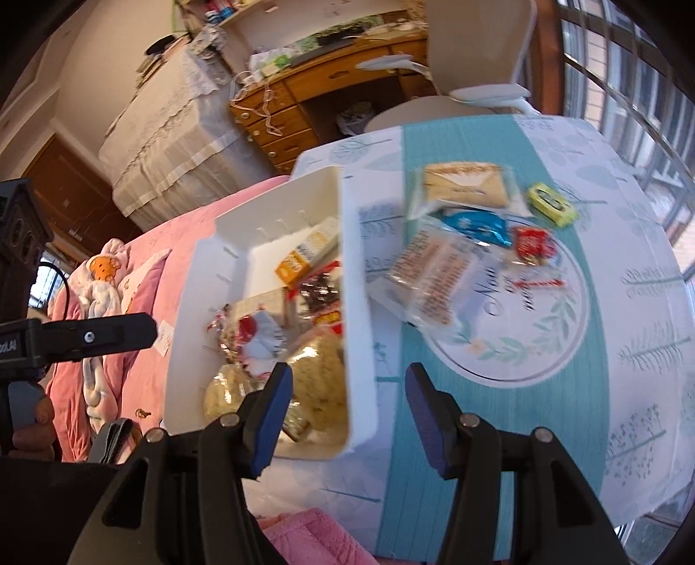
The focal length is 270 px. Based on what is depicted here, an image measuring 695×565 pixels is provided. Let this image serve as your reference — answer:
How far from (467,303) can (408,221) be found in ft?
0.447

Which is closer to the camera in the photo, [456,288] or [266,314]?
[456,288]

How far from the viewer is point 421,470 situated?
0.205 metres

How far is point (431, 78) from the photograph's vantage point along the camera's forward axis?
724 mm

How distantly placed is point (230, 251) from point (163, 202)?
1717 millimetres

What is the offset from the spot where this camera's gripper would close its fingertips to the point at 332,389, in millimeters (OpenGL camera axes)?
(-16, -45, -103)

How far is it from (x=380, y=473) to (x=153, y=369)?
0.753 metres

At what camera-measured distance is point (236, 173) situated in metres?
1.313

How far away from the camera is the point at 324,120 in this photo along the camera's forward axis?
1.236m

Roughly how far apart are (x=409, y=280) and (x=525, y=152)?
320 millimetres

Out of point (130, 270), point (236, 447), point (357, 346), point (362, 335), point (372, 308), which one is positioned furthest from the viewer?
point (130, 270)

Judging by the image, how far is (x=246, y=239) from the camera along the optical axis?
40.7cm

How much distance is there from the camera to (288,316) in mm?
322

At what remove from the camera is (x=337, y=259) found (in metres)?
0.344

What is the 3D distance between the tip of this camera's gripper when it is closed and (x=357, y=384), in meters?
0.067

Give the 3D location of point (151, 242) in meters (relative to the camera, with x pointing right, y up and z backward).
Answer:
(-0.963, 0.278, -1.017)

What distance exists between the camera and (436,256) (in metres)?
0.243

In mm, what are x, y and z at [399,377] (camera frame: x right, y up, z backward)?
(51, -77, -254)

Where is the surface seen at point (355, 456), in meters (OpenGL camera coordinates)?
(0.007, -0.158, -0.234)

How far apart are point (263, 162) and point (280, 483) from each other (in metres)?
1.621

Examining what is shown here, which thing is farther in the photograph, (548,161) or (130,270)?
(130,270)

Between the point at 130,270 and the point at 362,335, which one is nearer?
the point at 362,335

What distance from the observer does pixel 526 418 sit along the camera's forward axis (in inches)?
7.40

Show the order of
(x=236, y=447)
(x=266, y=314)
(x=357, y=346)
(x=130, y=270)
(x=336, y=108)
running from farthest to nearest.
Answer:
1. (x=336, y=108)
2. (x=130, y=270)
3. (x=266, y=314)
4. (x=357, y=346)
5. (x=236, y=447)

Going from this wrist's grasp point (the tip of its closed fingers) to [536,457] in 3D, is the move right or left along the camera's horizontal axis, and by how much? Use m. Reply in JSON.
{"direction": "right", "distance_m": 0.054}

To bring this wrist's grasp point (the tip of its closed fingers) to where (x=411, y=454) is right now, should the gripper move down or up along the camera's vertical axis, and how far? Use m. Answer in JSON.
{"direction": "down", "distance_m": 0.111}

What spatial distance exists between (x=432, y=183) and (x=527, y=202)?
0.133m
